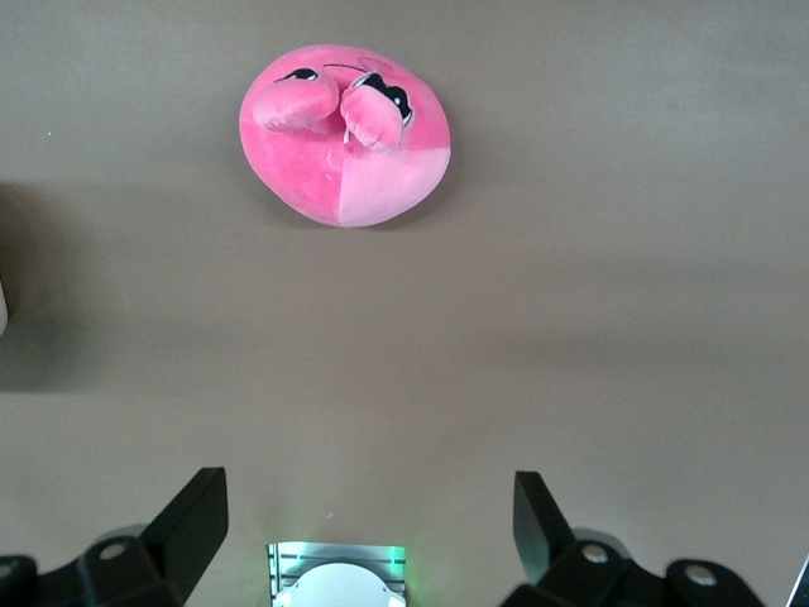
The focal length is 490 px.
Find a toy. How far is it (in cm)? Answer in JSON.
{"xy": [346, 133], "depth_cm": 36.8}
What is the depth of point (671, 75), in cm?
48.9
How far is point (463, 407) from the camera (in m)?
0.62
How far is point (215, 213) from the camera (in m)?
0.54
